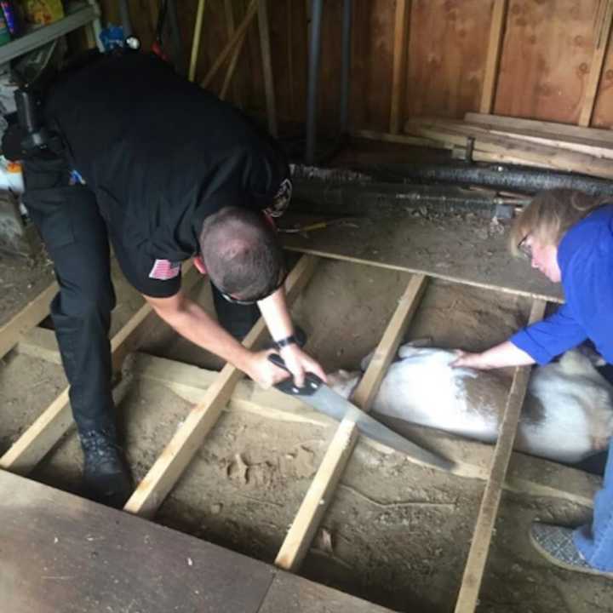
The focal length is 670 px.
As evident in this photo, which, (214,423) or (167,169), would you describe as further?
(214,423)

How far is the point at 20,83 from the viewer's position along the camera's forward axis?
237cm

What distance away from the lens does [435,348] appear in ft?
7.71

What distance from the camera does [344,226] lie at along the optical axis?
2941 millimetres

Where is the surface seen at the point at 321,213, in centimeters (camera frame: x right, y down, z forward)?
(7, -43, 308)

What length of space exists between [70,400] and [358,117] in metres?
2.56

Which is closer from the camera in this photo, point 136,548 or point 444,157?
point 136,548

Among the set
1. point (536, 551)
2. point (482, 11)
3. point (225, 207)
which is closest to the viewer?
point (225, 207)

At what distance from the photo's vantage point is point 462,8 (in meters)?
3.41

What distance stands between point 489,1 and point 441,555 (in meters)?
2.70

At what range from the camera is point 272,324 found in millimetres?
1957

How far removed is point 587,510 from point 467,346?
28.5 inches

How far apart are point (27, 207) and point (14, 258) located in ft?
3.33

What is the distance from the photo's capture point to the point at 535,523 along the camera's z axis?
6.32 feet

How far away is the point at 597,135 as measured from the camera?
3359 millimetres

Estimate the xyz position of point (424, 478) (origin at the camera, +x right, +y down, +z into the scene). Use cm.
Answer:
(36, 53, 207)

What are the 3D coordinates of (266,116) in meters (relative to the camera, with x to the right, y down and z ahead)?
(-0.24, -1.14, 4.03)

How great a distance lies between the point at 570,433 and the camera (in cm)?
209

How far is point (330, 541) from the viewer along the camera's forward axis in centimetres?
191

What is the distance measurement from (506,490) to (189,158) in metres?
1.34

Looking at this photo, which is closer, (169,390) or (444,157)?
(169,390)

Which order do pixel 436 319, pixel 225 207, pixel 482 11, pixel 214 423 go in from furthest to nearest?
pixel 482 11 → pixel 436 319 → pixel 214 423 → pixel 225 207

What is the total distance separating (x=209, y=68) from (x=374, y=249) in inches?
75.3
